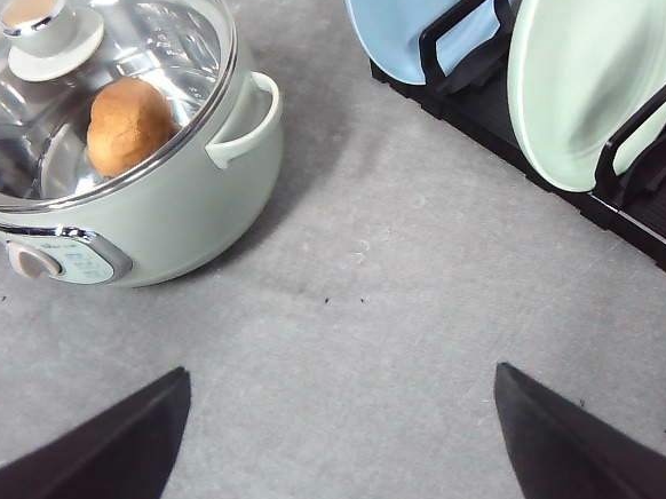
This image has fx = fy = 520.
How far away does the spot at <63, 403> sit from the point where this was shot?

41.8 cm

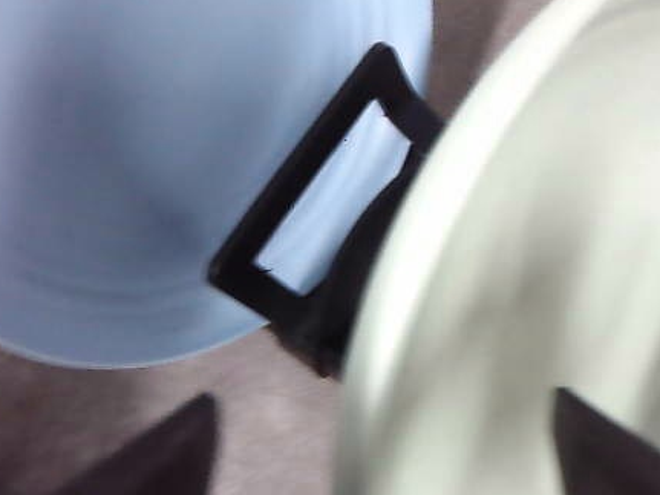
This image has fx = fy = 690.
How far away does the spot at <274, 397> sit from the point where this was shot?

29.8 cm

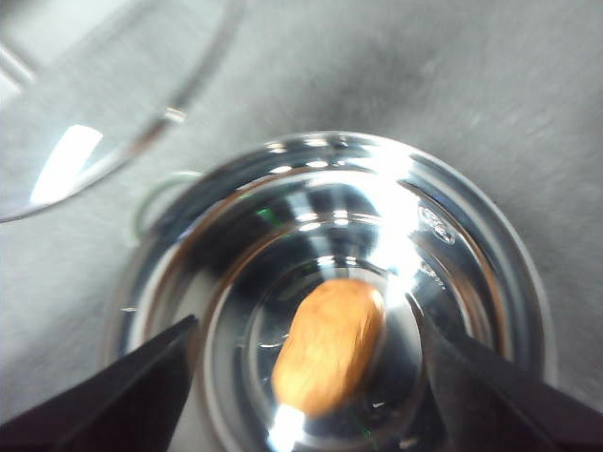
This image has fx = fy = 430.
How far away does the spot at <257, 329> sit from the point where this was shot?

33.6 cm

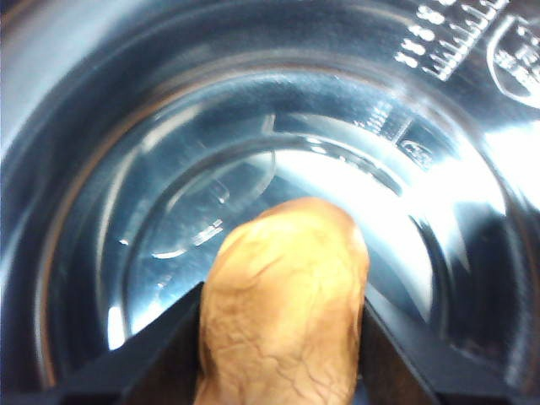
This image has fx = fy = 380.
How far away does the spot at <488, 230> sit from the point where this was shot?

13.9 cm

